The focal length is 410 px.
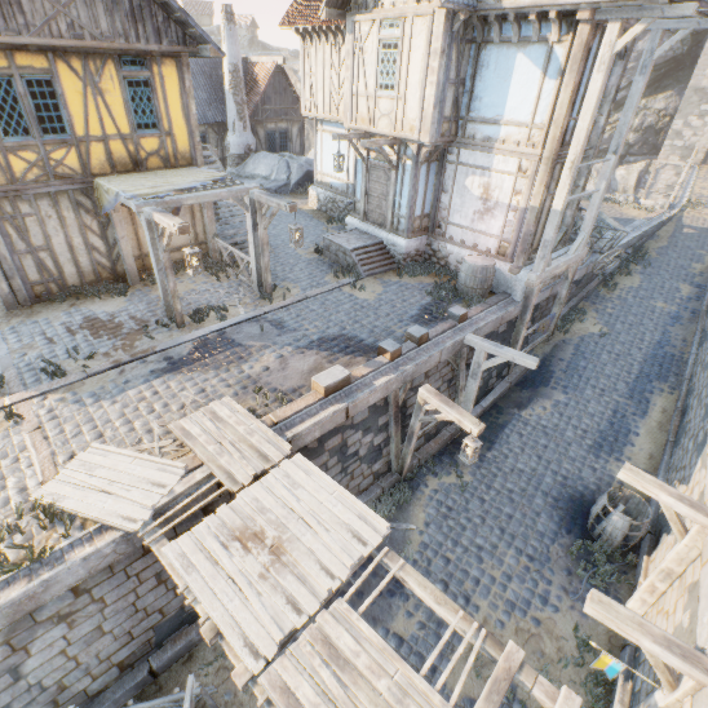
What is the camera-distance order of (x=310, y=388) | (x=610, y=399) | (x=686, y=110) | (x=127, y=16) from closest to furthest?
1. (x=310, y=388)
2. (x=127, y=16)
3. (x=610, y=399)
4. (x=686, y=110)

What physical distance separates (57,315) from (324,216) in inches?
468

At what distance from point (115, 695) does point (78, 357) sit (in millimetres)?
6609

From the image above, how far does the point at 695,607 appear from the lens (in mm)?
6233

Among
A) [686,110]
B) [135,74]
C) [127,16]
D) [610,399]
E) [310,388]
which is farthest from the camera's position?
[686,110]

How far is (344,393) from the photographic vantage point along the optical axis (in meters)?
8.68

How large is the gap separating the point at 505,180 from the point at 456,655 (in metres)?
11.4

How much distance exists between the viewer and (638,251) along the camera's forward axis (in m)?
19.2

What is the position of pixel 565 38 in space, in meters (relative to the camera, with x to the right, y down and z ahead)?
(4.85, -7.28, 9.61)

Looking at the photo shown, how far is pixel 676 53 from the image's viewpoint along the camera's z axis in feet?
110

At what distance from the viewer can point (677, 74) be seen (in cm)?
3464

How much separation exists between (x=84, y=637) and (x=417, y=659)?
18.5ft

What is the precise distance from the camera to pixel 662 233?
20.8m

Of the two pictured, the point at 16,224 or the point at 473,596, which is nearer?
the point at 473,596

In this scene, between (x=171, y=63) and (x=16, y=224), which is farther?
(x=171, y=63)

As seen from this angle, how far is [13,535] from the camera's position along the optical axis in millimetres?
5826

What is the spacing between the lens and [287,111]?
977 inches

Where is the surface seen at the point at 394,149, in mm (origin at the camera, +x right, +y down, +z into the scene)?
(1249, -6389, 12897)

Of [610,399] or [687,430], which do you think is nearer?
[687,430]

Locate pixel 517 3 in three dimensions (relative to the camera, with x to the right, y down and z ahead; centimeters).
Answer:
(372, -803, 951)

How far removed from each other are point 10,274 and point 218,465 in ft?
28.7

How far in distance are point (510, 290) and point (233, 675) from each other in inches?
456

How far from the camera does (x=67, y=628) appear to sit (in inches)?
235
